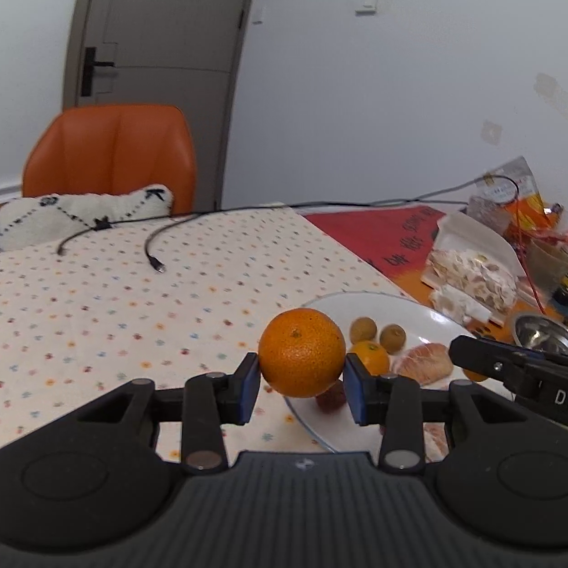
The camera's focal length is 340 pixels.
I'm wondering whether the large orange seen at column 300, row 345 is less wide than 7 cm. Yes
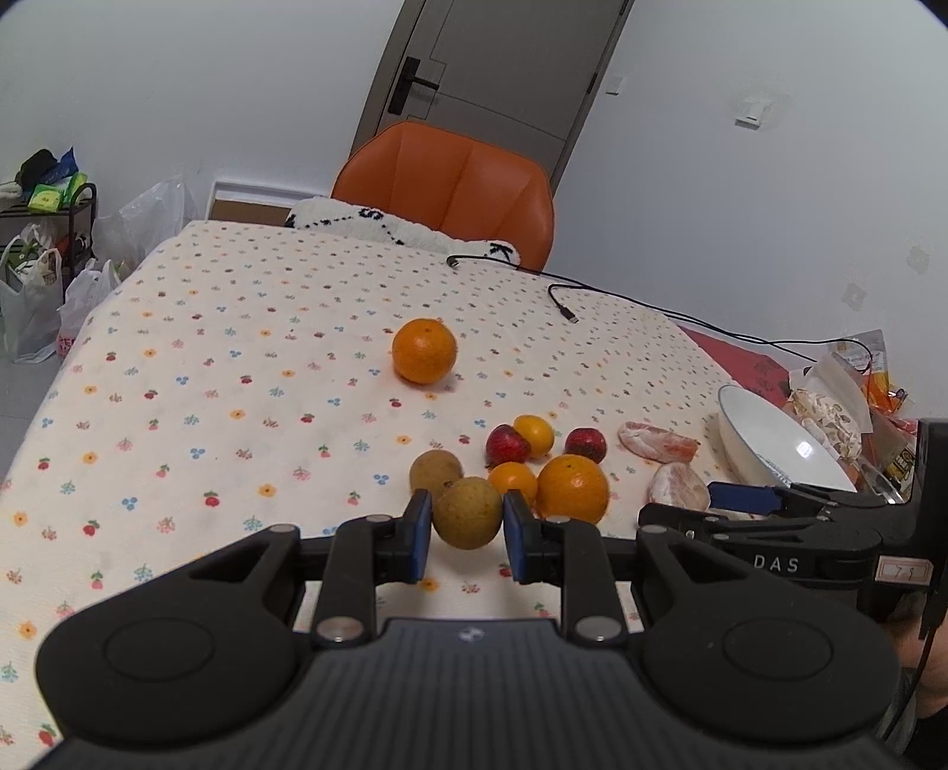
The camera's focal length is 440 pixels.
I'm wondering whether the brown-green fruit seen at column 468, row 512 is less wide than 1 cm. No
